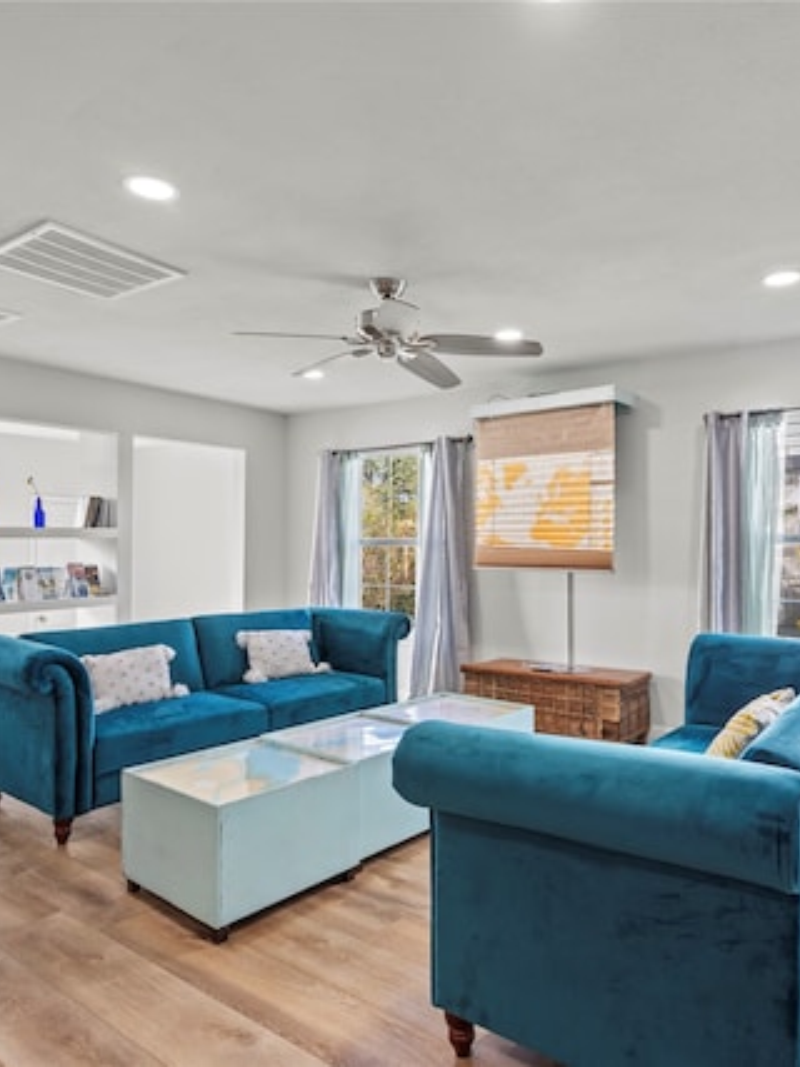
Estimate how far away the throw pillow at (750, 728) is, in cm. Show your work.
Endpoints: (786, 687), (716, 757)
Physical span ≈ 30.4 cm
Span in the image = √((786 − 716)² + (757 − 687)²) = 99 px
Focal length ≈ 750 px
Distance from the camera = focal length × physical span ÷ span in the image = 750 × 30.4 ÷ 99 = 230.3 cm
